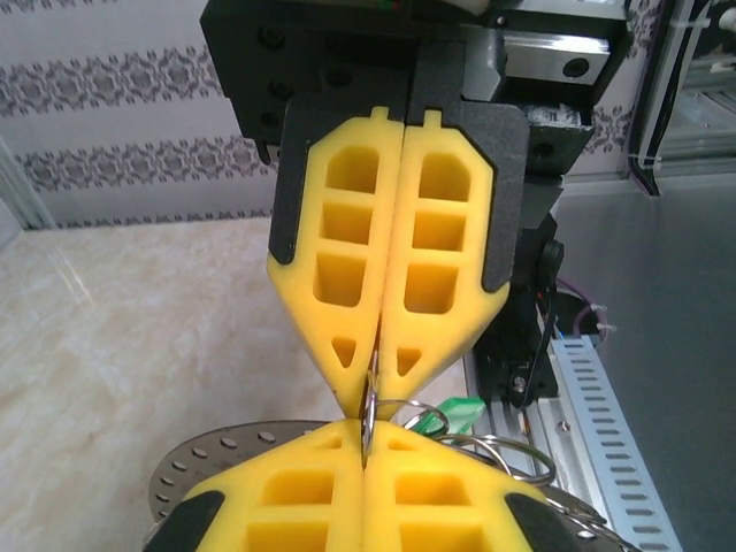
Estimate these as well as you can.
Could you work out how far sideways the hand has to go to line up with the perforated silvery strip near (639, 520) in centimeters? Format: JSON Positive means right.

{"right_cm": 20.0}

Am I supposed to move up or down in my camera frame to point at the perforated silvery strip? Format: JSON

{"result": "down"}

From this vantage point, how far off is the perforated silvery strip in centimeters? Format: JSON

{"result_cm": 32.3}

